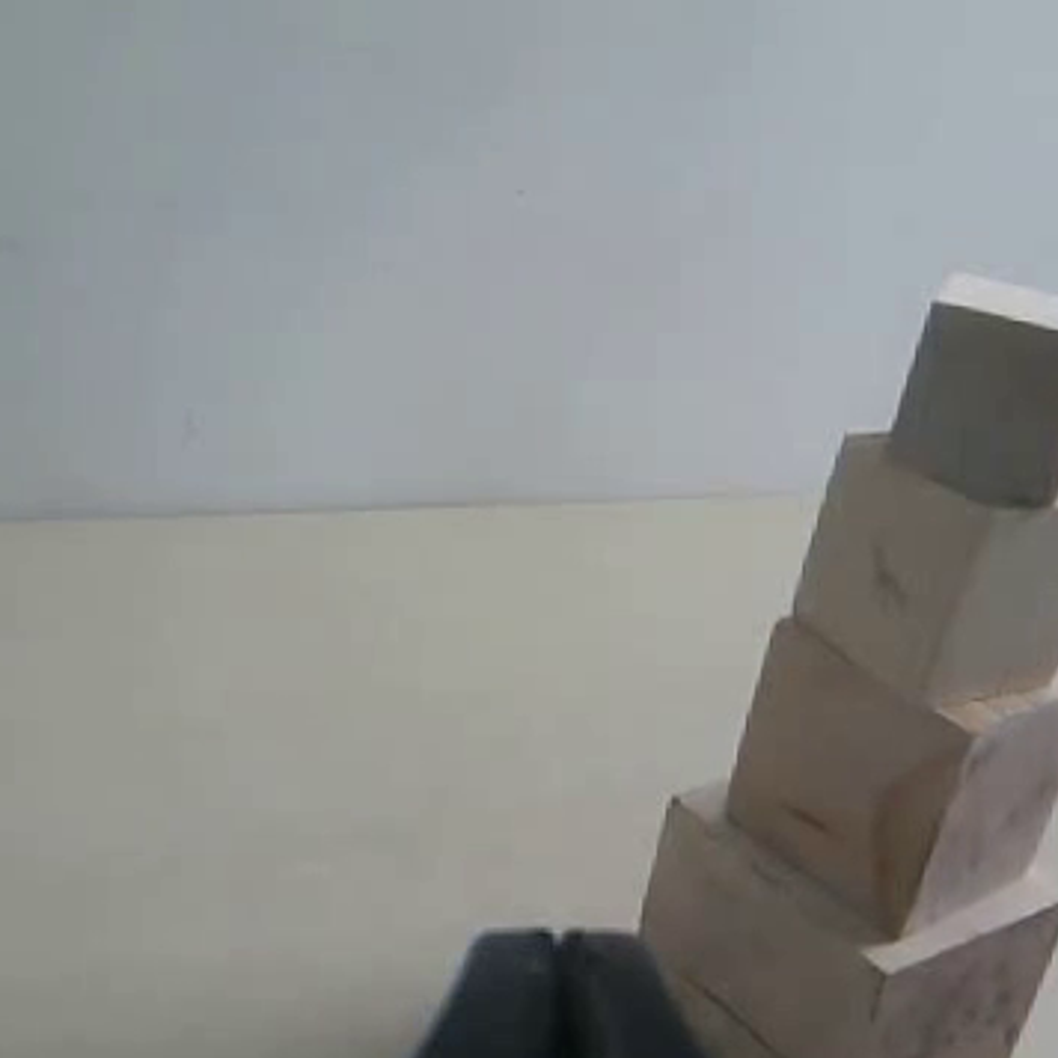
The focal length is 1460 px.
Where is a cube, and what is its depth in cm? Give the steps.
Location: (907, 803)
Edge pixels: (743, 733), (1046, 819)
Size in pixels = √((1046 - 743)² + (819 - 733)²) = 315 px
Actual size ≈ 8.2 cm
Distance from the camera = focal length · actual size / size in pixels = 1460 · 8.2 / 315 = 38.0 cm
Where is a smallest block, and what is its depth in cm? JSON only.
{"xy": [1008, 370], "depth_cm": 31.8}
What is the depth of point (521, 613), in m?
0.686
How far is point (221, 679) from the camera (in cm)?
58.4
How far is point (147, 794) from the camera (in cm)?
50.5
